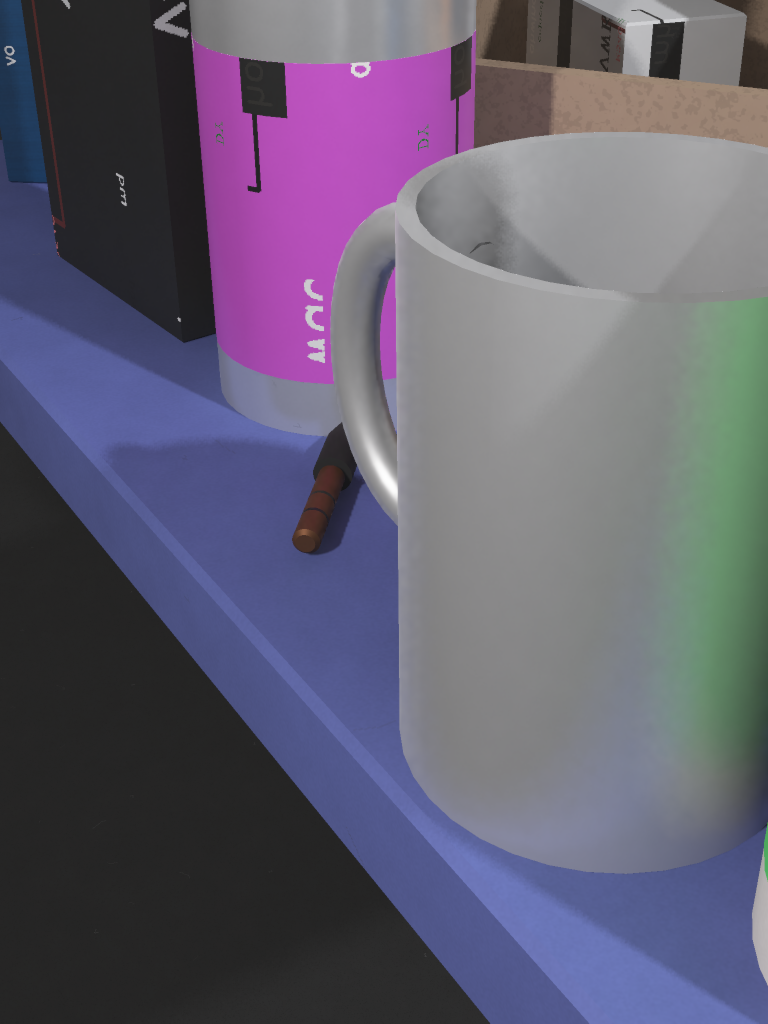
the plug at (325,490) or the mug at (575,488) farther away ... the plug
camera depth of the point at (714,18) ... 42 centimetres
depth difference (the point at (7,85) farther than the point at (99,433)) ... 15 centimetres
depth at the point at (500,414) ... 19 centimetres
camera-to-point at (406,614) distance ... 23 centimetres
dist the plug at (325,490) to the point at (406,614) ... 9 centimetres
